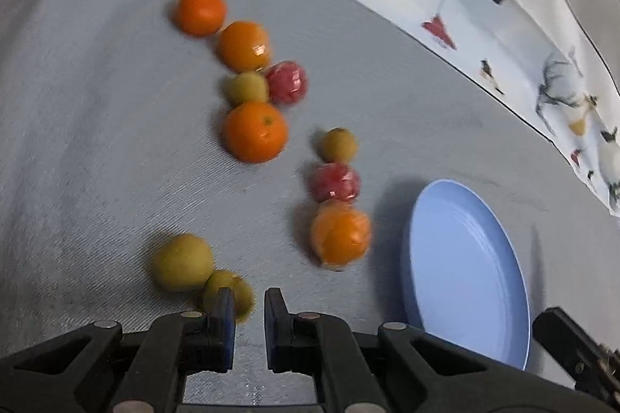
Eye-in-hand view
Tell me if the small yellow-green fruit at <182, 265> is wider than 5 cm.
nope
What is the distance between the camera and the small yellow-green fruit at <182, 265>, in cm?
about 17.7 cm
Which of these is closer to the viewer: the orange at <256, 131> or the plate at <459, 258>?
the orange
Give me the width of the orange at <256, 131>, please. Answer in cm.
about 4.0 cm
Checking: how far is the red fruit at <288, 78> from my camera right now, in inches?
about 10.5 in
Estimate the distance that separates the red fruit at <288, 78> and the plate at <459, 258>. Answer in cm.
about 21.8 cm
